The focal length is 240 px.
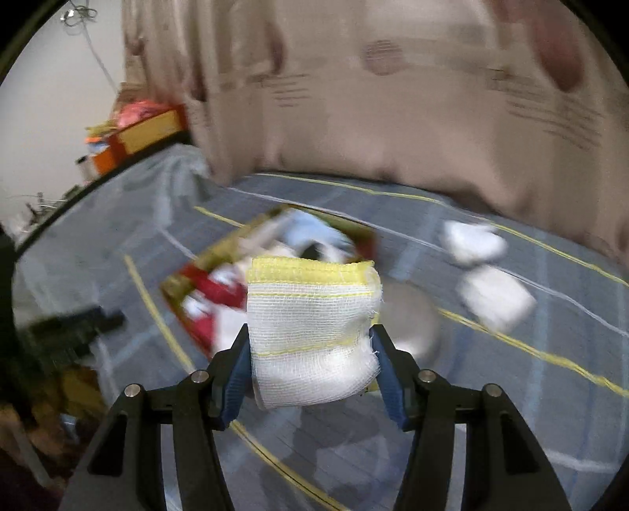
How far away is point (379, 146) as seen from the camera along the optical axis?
0.417 m

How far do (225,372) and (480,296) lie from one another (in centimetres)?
24.9

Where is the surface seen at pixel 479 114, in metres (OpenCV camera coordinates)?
(0.268, -0.247, 0.263)

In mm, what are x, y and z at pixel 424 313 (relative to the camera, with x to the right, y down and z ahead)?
(96, 40, 191)

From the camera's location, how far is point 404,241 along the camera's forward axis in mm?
334

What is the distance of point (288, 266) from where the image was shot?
104 mm

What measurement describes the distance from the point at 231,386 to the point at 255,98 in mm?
694

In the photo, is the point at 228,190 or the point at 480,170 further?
the point at 228,190

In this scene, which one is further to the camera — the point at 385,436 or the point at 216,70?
the point at 216,70

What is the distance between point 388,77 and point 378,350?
0.447 m

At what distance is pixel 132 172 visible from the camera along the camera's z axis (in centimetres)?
67.6

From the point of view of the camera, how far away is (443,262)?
0.293m

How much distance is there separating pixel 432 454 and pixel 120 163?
104.0 cm

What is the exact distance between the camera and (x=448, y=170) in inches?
14.14

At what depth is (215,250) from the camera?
318mm

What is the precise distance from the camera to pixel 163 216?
32.06 inches

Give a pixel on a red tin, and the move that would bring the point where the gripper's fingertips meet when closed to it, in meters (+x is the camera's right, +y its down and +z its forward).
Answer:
(205, 314), offset (-0.117, 0.014, 0.108)

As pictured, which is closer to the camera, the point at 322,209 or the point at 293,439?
the point at 293,439
